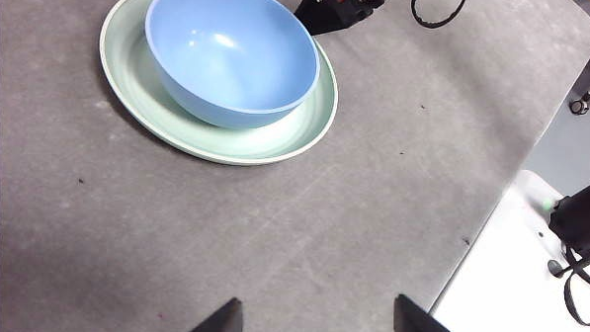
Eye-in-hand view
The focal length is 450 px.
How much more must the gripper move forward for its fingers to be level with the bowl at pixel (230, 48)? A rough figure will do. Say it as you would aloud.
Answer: thirty-four centimetres
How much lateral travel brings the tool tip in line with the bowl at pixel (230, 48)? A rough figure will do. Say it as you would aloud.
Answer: eight centimetres left
